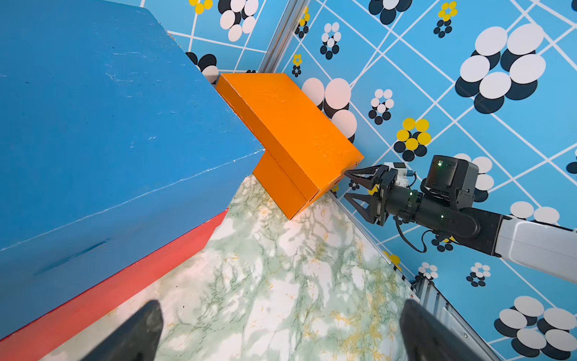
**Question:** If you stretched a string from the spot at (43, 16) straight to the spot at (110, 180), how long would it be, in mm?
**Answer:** Around 181 mm.

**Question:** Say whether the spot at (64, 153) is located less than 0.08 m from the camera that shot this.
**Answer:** No

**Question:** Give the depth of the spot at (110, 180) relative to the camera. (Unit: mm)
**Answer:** Its depth is about 161 mm.

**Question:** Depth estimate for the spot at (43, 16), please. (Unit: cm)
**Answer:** It's about 20.9 cm away.

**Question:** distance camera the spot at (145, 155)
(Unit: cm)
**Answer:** I'd estimate 18.5 cm.

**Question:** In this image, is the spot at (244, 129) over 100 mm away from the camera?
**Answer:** Yes

